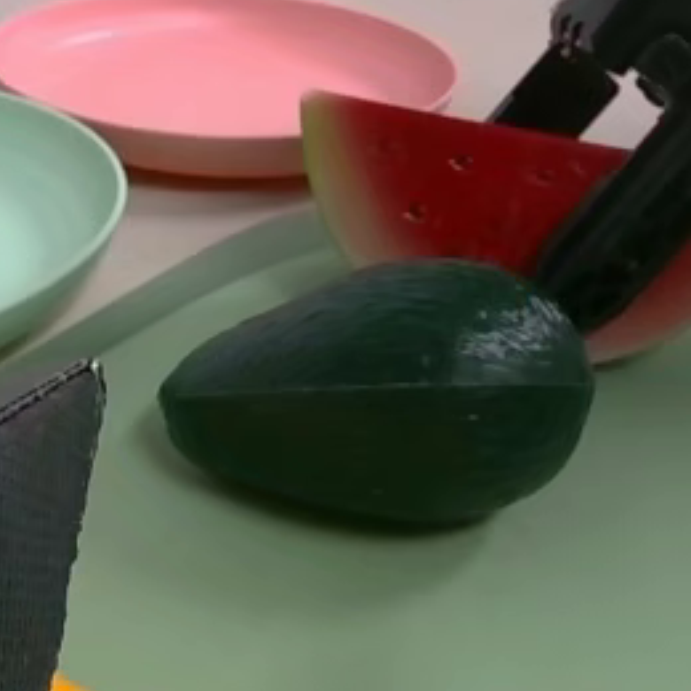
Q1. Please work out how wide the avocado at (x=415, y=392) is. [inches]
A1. 2.1

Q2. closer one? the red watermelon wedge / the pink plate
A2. red watermelon wedge

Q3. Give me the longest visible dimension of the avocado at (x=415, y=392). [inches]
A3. 3.5

